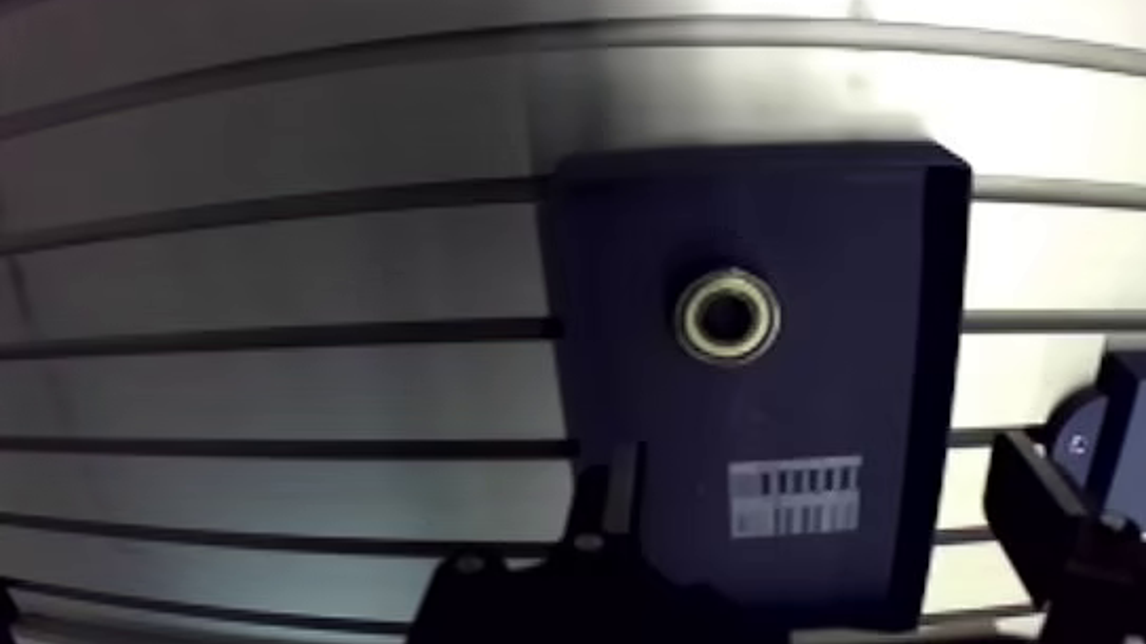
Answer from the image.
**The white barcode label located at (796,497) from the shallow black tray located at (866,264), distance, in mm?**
The vector from the white barcode label located at (796,497) to the shallow black tray located at (866,264) has a length of 95 mm.

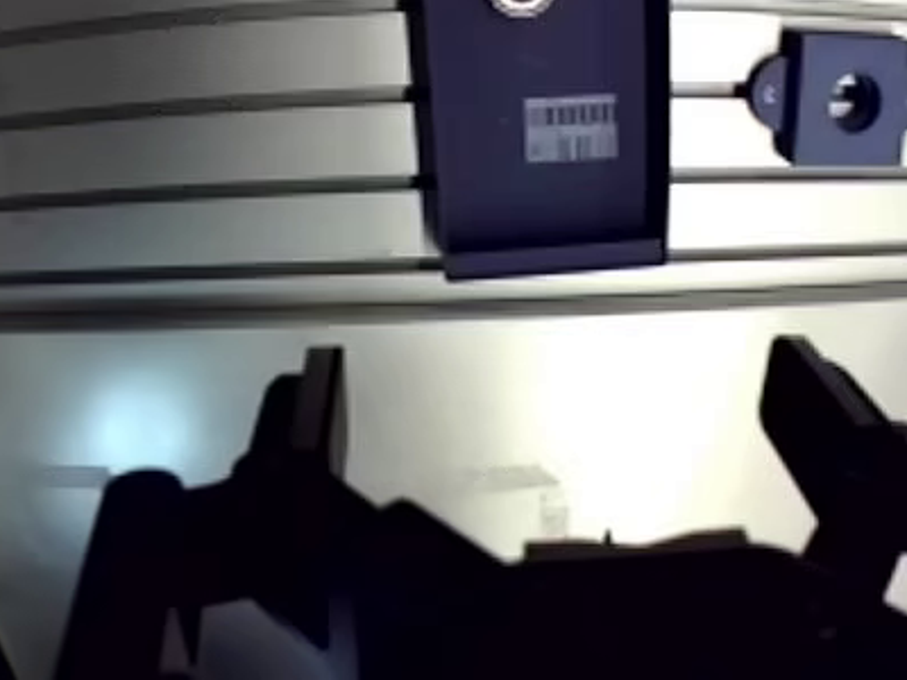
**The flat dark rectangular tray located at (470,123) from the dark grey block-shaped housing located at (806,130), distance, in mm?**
The vector from the flat dark rectangular tray located at (470,123) to the dark grey block-shaped housing located at (806,130) has a length of 188 mm.

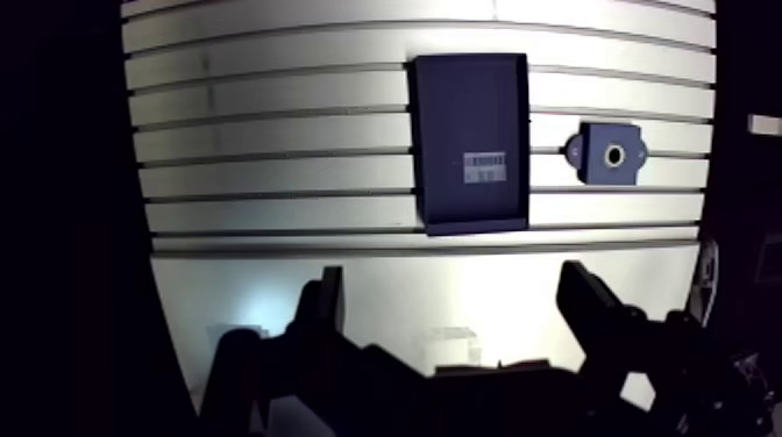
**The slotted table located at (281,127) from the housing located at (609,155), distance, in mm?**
The vector from the slotted table located at (281,127) to the housing located at (609,155) has a length of 403 mm.

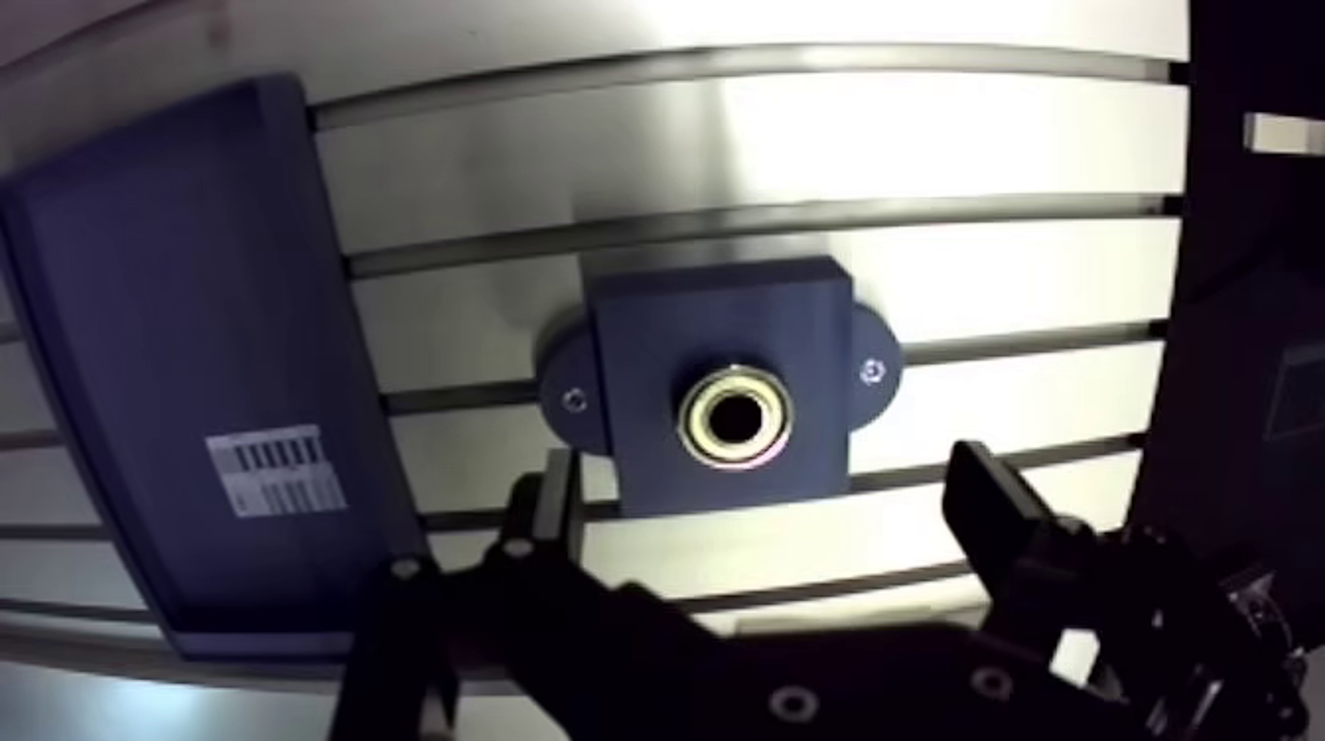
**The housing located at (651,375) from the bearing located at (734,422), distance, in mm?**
The vector from the housing located at (651,375) to the bearing located at (734,422) has a length of 29 mm.

